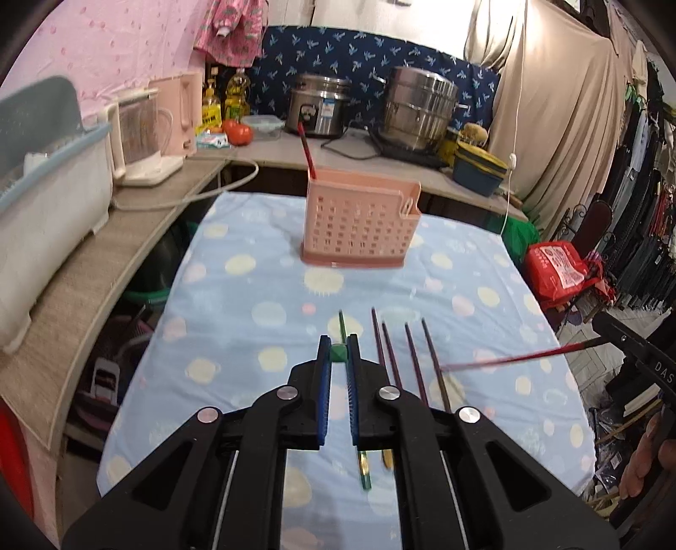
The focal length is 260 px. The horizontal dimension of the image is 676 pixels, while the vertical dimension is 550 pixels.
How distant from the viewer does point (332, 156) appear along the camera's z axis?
0.78 metres

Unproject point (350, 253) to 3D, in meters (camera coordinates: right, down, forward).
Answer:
(0.019, -0.035, 0.425)

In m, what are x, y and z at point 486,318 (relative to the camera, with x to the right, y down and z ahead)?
(0.259, 0.076, 0.397)

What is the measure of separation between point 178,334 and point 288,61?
1.22 m

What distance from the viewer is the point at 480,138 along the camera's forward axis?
0.89 metres

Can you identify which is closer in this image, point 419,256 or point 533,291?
point 419,256

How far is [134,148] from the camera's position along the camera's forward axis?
387 mm

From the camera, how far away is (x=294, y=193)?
868 millimetres

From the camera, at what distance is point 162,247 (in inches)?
21.02

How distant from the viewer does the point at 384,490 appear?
0.20 m

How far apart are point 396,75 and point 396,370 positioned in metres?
0.94

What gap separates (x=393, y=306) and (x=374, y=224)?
12.9 cm

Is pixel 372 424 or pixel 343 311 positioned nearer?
pixel 372 424

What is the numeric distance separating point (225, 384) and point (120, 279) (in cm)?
20.1

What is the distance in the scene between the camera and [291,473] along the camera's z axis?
0.654 feet

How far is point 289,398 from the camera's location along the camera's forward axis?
0.236 ft

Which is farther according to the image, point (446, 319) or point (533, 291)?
point (533, 291)

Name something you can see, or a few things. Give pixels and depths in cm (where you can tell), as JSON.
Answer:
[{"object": "pink perforated utensil holder", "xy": [361, 224], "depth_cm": 38.8}, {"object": "red chopstick", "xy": [515, 359], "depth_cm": 33.8}, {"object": "steel steamer pot", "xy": [422, 110], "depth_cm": 74.5}, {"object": "table", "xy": [253, 296], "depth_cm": 36.1}, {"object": "tomato", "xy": [237, 132], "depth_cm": 71.6}, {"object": "dish rack", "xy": [50, 181]}]
